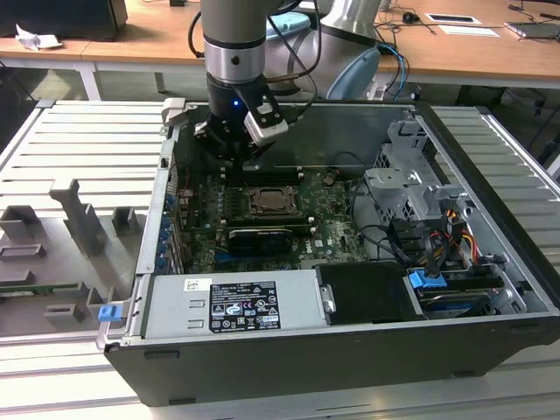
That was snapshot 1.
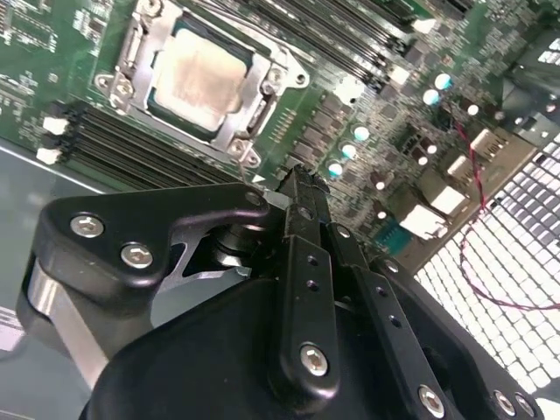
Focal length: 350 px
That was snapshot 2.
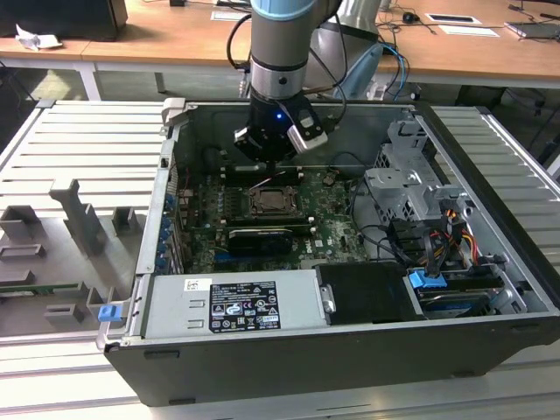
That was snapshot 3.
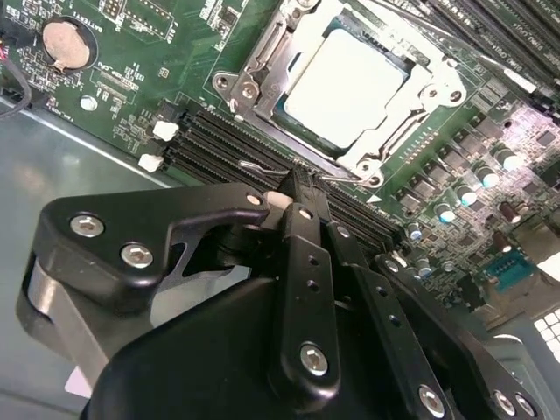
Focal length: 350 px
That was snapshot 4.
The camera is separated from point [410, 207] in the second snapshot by 20.2cm.
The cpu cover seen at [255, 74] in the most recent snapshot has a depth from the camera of 15.6cm.
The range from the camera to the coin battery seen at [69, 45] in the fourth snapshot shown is 15.2cm.
